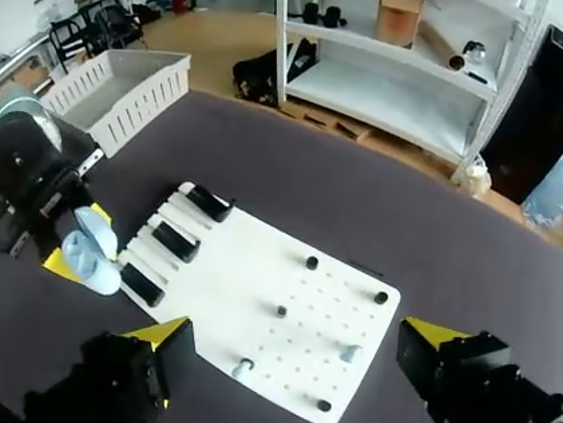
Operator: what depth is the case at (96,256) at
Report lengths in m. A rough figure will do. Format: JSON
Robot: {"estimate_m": 0.15}
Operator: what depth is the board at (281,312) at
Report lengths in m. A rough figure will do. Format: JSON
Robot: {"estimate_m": 0.26}
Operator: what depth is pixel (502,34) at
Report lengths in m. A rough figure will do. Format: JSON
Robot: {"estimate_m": 0.92}
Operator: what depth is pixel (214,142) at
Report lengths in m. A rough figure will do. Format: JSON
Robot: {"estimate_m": 0.41}
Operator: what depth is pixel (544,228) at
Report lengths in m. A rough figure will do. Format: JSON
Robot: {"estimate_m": 1.13}
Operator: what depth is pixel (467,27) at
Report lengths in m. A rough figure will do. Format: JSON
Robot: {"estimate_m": 1.03}
